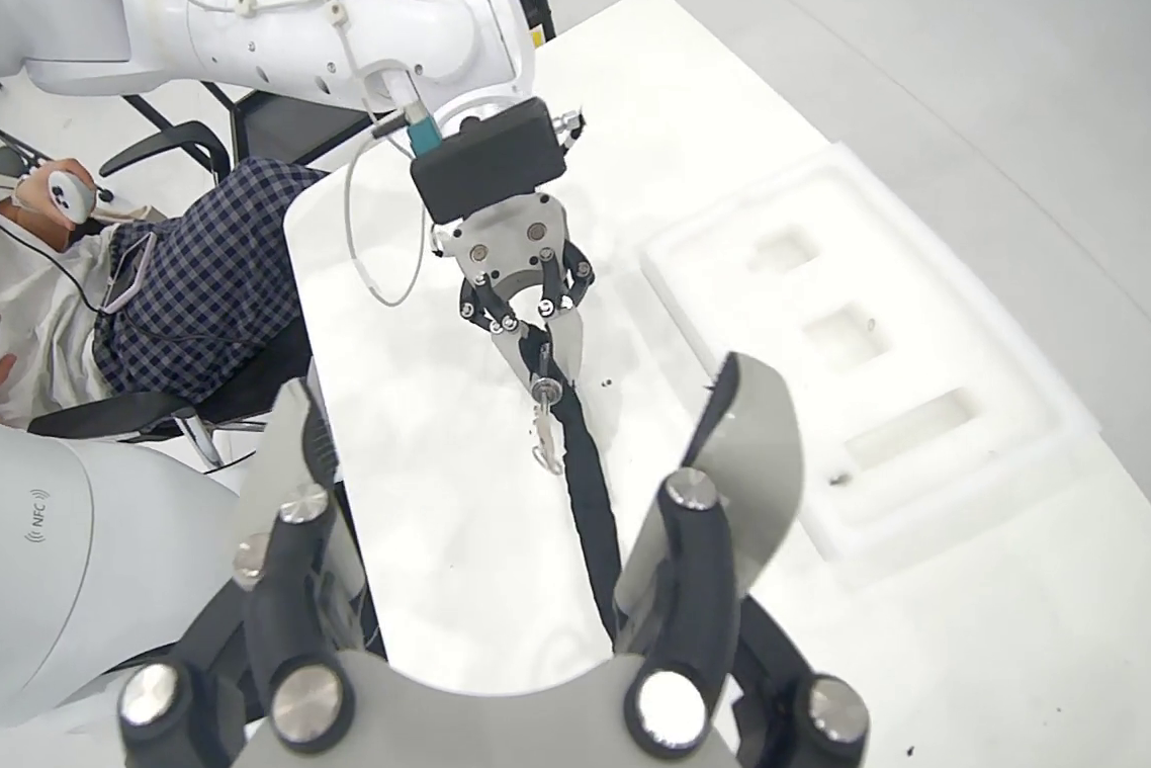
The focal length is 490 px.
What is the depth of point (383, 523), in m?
0.484
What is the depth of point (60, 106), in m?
2.316
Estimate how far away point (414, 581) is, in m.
0.455
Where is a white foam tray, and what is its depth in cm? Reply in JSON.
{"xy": [924, 398], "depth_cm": 35.0}
